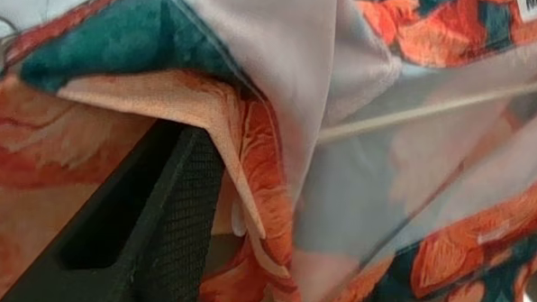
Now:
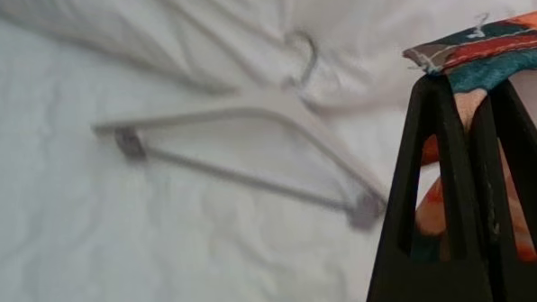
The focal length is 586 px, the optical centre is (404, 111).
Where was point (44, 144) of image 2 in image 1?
out of view
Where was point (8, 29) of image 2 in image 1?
out of view
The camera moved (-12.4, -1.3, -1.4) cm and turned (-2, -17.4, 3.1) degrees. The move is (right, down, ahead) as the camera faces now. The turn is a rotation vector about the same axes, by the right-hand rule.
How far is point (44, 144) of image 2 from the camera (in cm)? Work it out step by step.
Same point in image 1: out of view, so can't triangulate
Estimated depth ≈ 78.9 cm
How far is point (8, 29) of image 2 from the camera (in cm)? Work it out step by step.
Same point in image 1: out of view, so can't triangulate
Estimated depth ≈ 93.9 cm
